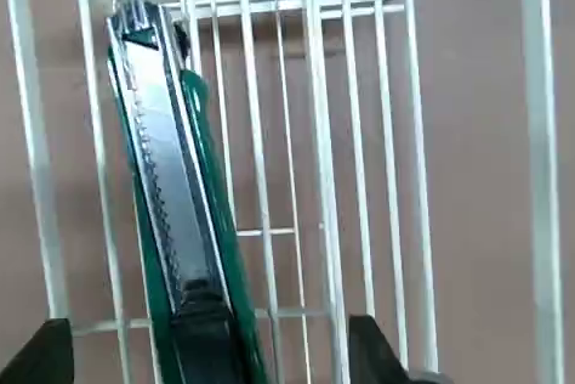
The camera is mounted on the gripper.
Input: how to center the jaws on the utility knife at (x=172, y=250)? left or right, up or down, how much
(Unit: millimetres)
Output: left: 14; up: 22
